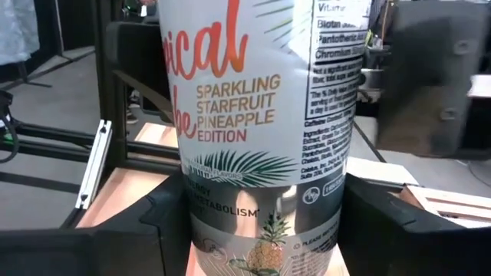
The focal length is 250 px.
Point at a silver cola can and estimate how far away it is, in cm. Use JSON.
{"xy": [263, 54], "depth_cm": 5.7}
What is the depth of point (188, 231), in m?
0.087
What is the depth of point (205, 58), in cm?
6.1
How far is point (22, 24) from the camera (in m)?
2.163
